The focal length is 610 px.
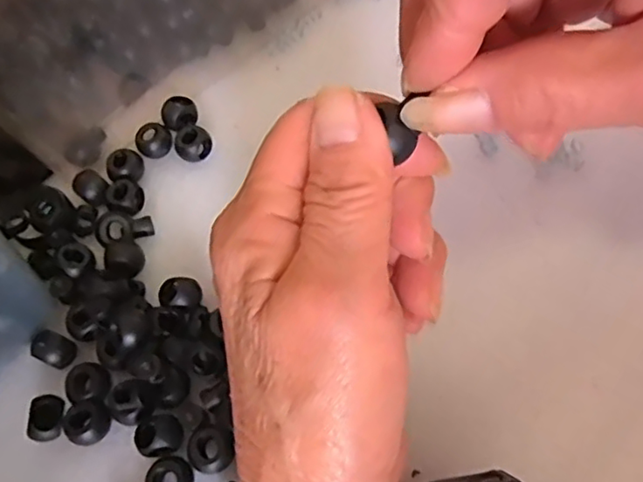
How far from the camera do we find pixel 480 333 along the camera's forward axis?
0.882ft

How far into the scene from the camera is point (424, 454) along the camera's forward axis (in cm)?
24.9

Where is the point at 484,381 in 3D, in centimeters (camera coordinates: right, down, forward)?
(7.0, 6.0, 26.1)

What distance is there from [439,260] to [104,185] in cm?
19.8

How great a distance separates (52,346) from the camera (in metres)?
0.282

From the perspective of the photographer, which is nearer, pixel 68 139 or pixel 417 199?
pixel 417 199

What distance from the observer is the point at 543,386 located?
25.9cm

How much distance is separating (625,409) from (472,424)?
6.5 centimetres

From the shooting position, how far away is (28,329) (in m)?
0.283

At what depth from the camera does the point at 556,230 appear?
282 millimetres

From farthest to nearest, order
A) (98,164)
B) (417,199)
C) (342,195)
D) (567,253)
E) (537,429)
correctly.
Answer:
1. (98,164)
2. (567,253)
3. (537,429)
4. (417,199)
5. (342,195)

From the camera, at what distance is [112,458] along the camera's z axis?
0.270 m

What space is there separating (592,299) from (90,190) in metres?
0.254

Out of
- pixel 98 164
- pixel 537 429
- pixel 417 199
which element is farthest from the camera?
pixel 98 164

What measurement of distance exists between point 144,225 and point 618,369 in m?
0.232

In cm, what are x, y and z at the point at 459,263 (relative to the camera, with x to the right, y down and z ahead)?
(6.3, 1.0, 27.7)

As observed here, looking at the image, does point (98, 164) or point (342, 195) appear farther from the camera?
point (98, 164)

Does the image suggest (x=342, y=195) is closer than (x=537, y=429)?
Yes

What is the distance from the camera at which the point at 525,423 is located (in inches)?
9.99

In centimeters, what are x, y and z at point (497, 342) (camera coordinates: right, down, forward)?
(7.8, 4.5, 26.8)

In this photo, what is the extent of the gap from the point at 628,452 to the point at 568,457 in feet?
0.079

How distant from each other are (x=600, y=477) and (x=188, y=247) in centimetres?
21.4

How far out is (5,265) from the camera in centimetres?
24.2
